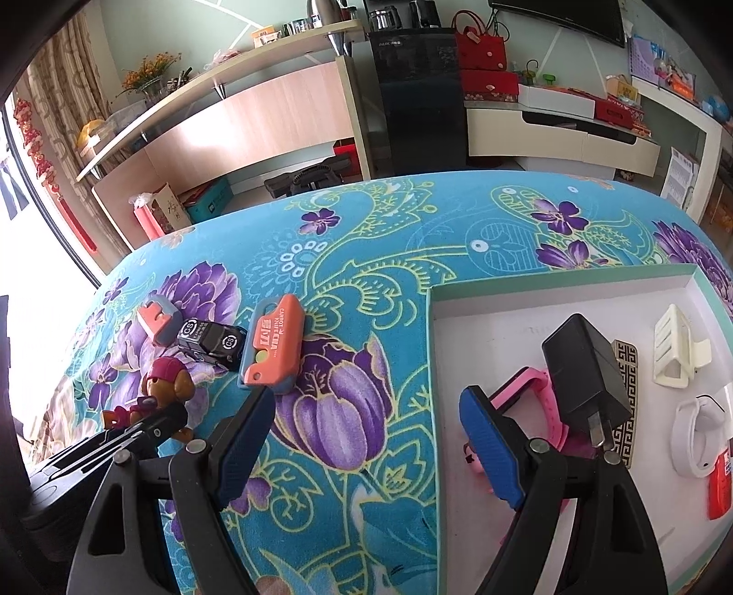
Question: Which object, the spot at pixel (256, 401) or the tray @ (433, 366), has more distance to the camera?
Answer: tray @ (433, 366)

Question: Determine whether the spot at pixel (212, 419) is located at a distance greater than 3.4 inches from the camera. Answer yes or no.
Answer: Yes.

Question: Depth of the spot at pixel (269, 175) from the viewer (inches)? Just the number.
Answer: 55.8

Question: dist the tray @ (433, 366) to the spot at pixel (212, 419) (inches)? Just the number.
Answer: 5.9

